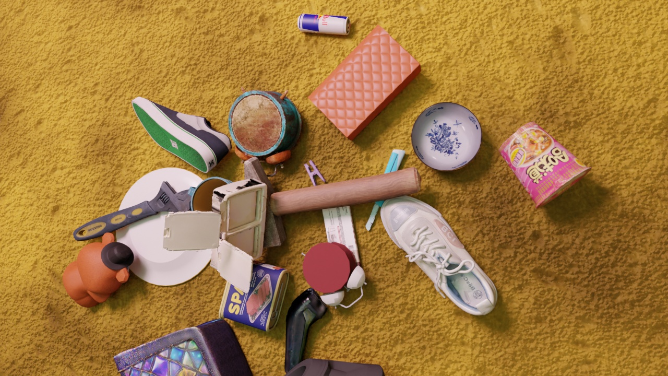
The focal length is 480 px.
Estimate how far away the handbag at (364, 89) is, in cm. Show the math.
Edge pixels: (328, 119), (401, 46)
Actual size across the view ≈ 18.0 cm
Apparent size = √((401 - 328)² + (119 - 46)²) = 103 px
Distance from the camera = focal length · actual size / apparent size = 480 · 18.0 / 103 = 83.9 cm
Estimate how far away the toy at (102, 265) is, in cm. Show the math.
Edge pixels: (69, 296), (126, 245)
Actual size across the view ≈ 14.4 cm
Apparent size = √((126 - 69)² + (296 - 245)²) = 76 px
Distance from the camera = focal length · actual size / apparent size = 480 · 14.4 / 76 = 90.9 cm
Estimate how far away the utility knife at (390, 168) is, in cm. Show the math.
Edge pixels: (399, 149), (366, 229)
Actual size across the view ≈ 15.0 cm
Apparent size = √((399 - 366)² + (229 - 149)²) = 87 px
Distance from the camera = focal length · actual size / apparent size = 480 · 15.0 / 87 = 82.8 cm
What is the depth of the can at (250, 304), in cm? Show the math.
Edge pixels: (264, 263), (246, 325)
Actual size across the view ≈ 11.3 cm
Apparent size = √((264 - 246)² + (325 - 263)²) = 65 px
Distance from the camera = focal length · actual size / apparent size = 480 · 11.3 / 65 = 83.4 cm
